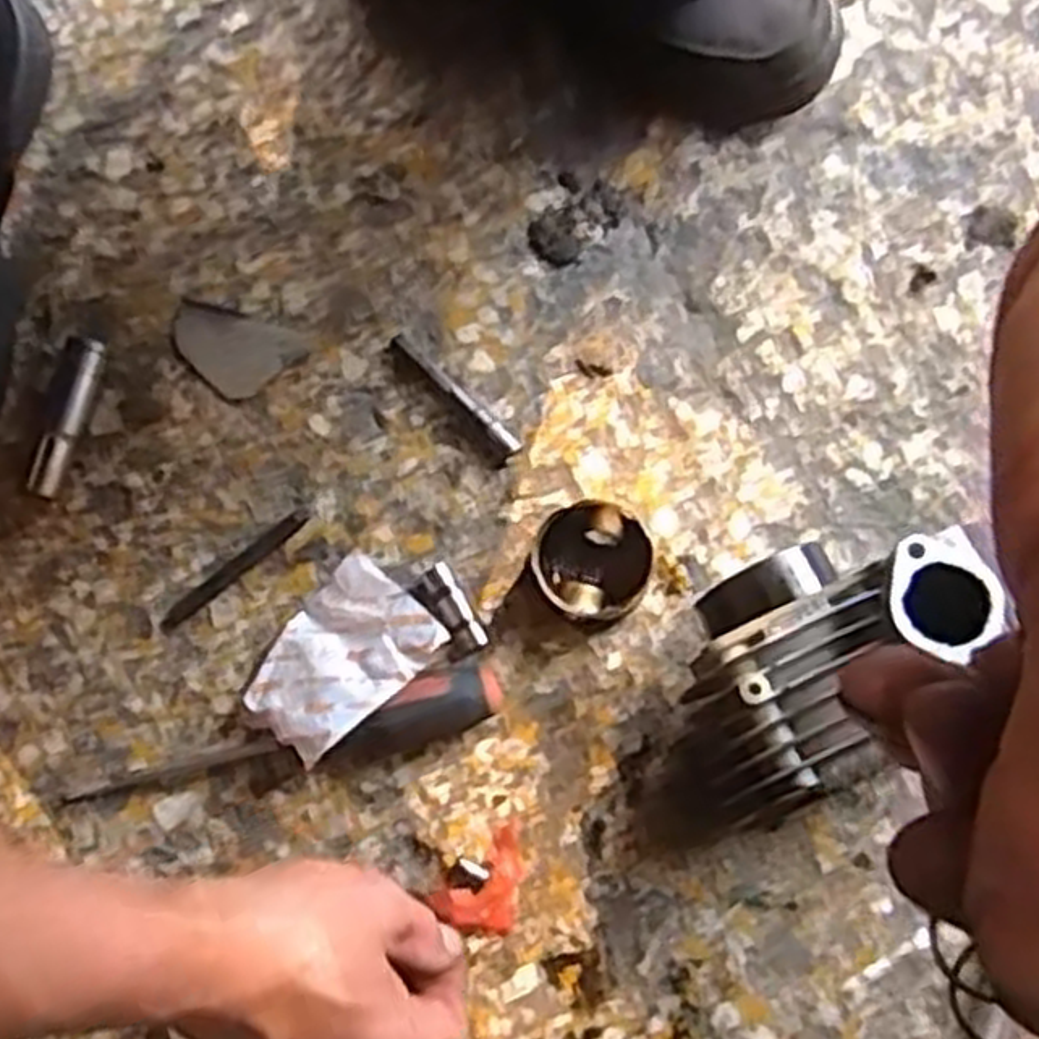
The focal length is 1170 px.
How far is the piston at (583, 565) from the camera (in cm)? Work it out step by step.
Edge pixels: (589, 499), (589, 632)
True size ≈ 5.9 cm
Size in the image = 632 - 499 = 133 px
Distance from the camera = focal length × true size / size in the image = 1170 × 5.9 / 133 = 51.9 cm
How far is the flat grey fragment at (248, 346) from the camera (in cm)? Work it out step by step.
Edge pixels: (171, 321), (305, 356)
True size ≈ 6.6 cm
Size in the image = √((305 - 171)² + (356 - 321)²) = 138 px
Distance from the camera = focal length × true size / size in the image = 1170 × 6.6 / 138 = 56.0 cm
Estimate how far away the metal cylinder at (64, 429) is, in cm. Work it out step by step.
Edge pixels: (90, 337), (39, 500)
True size ≈ 8.0 cm
Size in the image = √((90 - 39)² + (500 - 337)²) = 171 px
Distance from the camera = focal length × true size / size in the image = 1170 × 8.0 / 171 = 54.7 cm
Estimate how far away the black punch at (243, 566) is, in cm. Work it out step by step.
Edge pixels: (159, 625), (309, 508)
True size ≈ 8.8 cm
Size in the image = √((309 - 159)² + (625 - 508)²) = 190 px
Distance from the camera = focal length × true size / size in the image = 1170 × 8.8 / 190 = 54.2 cm
